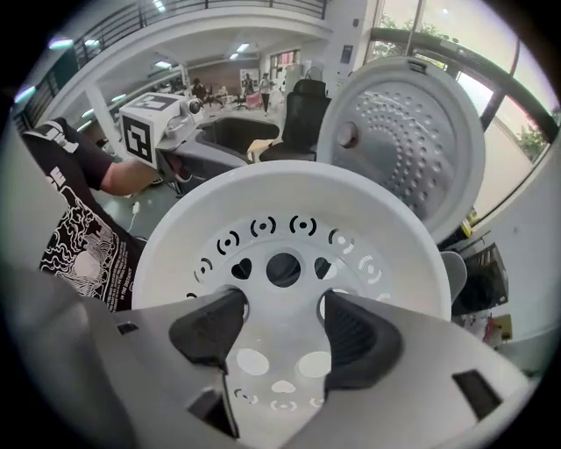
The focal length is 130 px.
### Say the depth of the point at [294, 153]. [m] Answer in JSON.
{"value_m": 1.50}

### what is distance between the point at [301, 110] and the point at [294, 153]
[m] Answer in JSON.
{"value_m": 0.53}

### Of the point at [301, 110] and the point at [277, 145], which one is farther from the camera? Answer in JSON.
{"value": "point at [277, 145]"}

